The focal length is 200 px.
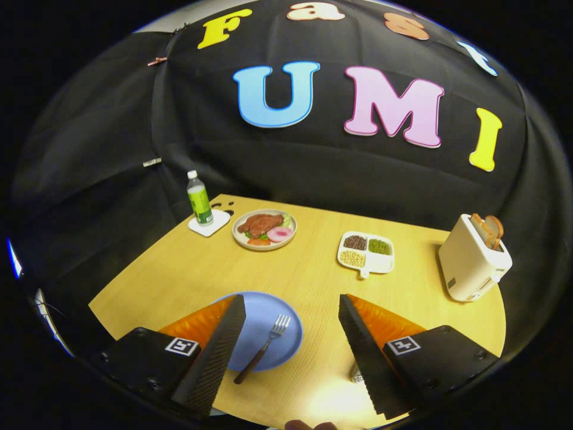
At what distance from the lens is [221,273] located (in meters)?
0.447

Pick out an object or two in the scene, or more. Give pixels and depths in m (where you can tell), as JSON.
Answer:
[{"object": "green-labelled bottle", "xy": [199, 200], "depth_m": 0.596}, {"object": "blue plate", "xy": [279, 346], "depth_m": 0.268}, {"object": "white toaster", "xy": [473, 257]}]

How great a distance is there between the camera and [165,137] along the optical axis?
2.616 feet

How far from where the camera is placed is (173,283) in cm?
40.1

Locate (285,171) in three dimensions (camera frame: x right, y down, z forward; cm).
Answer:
(-0.5, -20.3, 78.3)

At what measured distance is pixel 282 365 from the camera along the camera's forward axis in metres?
0.233

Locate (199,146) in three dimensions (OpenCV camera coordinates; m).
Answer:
(-0.424, -0.384, 0.834)

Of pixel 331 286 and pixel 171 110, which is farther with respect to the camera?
pixel 171 110

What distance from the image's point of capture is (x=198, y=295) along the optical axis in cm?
37.4

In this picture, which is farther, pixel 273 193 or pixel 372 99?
pixel 273 193

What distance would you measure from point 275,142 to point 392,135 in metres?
0.449

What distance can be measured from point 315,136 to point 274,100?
0.234 meters

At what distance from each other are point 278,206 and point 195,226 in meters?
0.344

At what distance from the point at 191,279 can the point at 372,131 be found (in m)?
0.777

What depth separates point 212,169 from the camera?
2.901ft

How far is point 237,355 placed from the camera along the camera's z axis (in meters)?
0.245

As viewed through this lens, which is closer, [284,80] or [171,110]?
[284,80]

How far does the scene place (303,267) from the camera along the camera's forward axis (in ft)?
1.542
